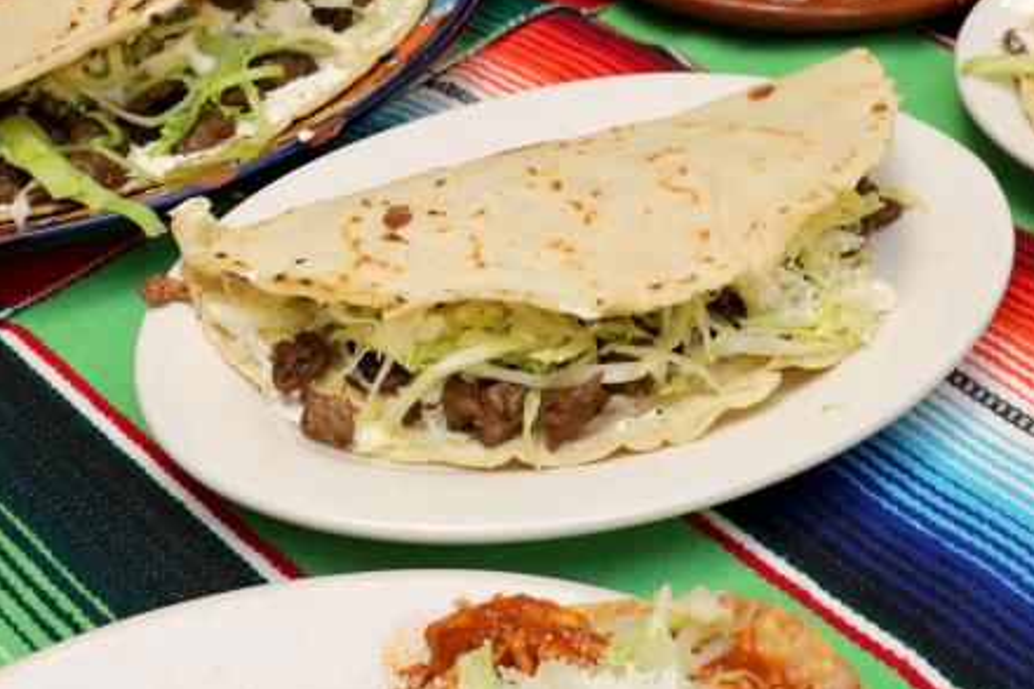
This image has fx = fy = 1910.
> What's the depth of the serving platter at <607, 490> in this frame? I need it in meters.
I'd say 0.583 m.
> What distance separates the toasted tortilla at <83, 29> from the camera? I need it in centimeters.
About 75.1 cm.
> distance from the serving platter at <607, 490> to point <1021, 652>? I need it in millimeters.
I get 133 mm.
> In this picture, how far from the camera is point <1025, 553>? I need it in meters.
Maybe 0.599 m.
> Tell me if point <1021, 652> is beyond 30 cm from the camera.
yes
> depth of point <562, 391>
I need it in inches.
Somewhere near 24.7 in.
